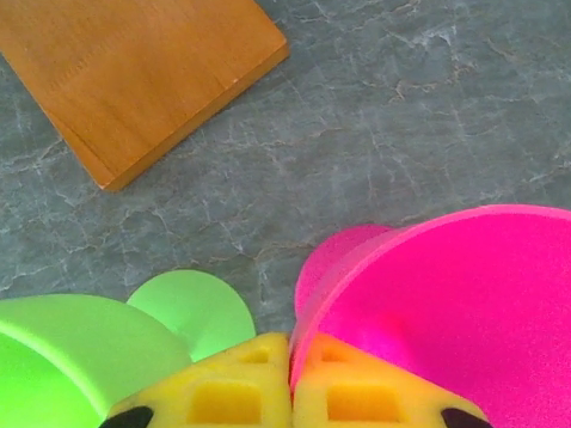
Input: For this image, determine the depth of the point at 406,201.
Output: I'd estimate 0.242 metres.
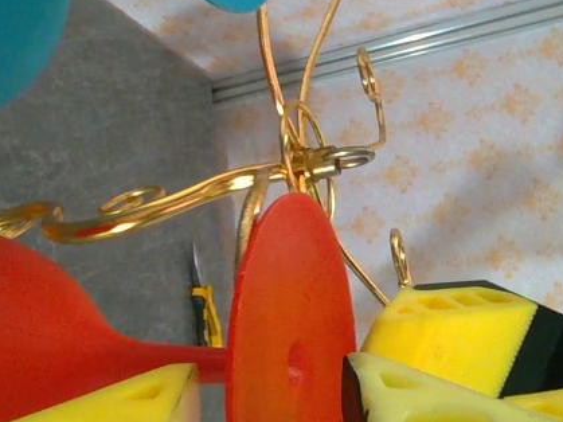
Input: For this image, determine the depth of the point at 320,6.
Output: I'd estimate 0.712 metres.
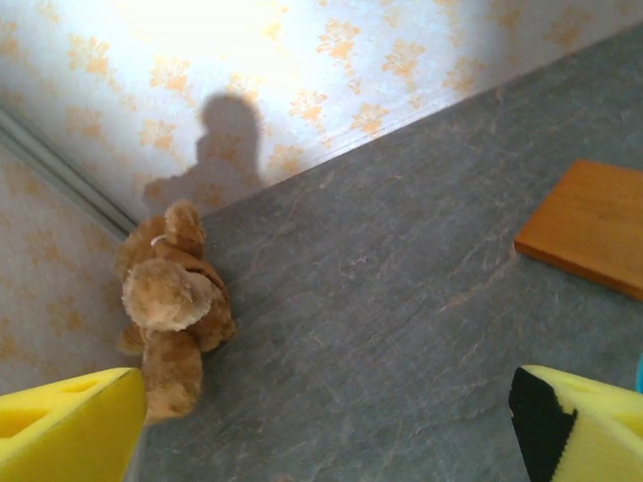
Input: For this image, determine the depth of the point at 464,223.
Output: I'd estimate 0.446 metres.
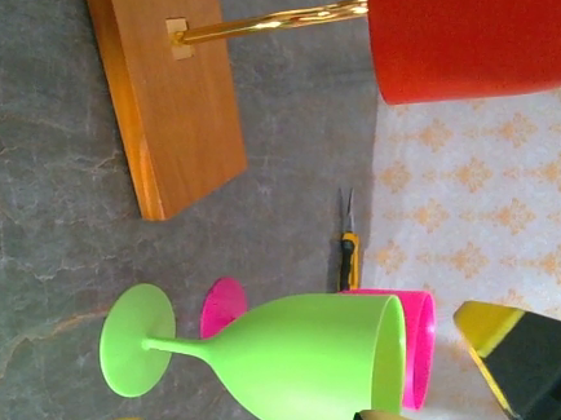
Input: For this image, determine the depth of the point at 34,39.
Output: I'd estimate 0.259 metres.
